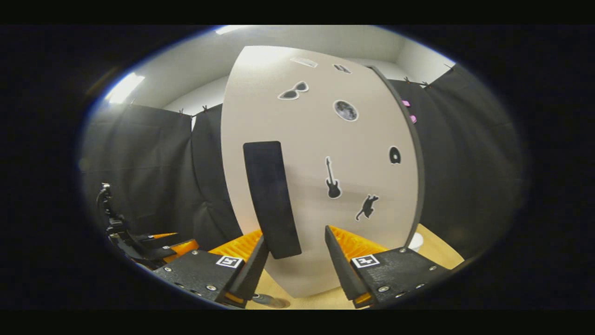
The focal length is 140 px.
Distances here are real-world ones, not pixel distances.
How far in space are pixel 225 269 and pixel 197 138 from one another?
0.802 m

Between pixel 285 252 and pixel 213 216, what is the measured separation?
2.169 feet

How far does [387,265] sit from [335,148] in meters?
0.159

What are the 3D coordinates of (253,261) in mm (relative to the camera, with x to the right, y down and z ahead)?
(-32, 69, 81)

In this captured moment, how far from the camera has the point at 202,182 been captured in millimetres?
591

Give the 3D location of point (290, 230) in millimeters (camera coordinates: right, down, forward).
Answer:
(-7, 57, 129)

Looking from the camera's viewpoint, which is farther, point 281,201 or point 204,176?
point 204,176

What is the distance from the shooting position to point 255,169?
116 mm

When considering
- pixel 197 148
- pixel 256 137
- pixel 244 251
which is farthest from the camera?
pixel 197 148

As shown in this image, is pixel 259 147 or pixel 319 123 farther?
pixel 319 123

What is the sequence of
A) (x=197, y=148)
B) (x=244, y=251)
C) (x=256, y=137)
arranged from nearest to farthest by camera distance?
(x=244, y=251), (x=256, y=137), (x=197, y=148)

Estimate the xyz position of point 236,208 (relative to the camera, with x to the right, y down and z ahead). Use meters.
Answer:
(-0.069, 0.038, 0.144)

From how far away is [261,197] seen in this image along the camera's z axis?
0.119m

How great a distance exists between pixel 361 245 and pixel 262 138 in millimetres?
158

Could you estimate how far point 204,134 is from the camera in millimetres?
601

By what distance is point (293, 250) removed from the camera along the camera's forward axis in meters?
0.132

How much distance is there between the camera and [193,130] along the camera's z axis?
57.2cm

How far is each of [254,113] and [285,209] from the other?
0.128 m

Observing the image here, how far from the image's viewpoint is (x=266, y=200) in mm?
120

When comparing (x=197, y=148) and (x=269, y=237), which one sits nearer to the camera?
(x=269, y=237)

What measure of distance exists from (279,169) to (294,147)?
0.050 metres

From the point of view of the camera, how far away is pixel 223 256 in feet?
0.240

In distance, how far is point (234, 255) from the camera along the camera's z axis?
0.085 metres
